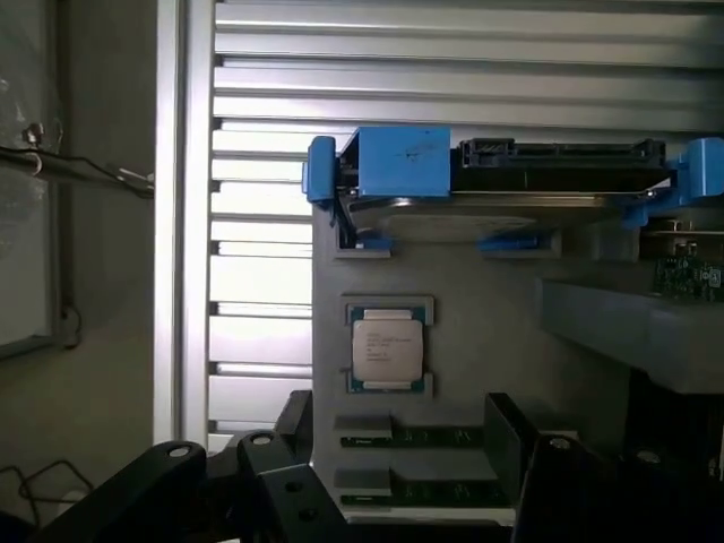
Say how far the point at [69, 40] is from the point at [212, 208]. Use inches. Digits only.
43.2
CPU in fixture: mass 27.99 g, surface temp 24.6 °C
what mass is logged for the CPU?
The CPU's logged mass is 27.99 g.
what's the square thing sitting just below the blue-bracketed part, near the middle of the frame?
A CPU
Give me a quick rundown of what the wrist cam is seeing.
A grey fixture holds a square CPU, two green stick-like boards in slots below it, and a larger part with blue brackets above. The fixture sits on a slatted silver metal surface. Black gripper fingers come in from the bottom edge.
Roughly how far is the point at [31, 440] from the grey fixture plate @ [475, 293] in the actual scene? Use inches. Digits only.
52.1
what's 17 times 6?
102
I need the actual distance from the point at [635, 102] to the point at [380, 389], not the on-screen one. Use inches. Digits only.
9.5
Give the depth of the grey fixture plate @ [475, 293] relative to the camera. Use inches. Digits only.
10.9
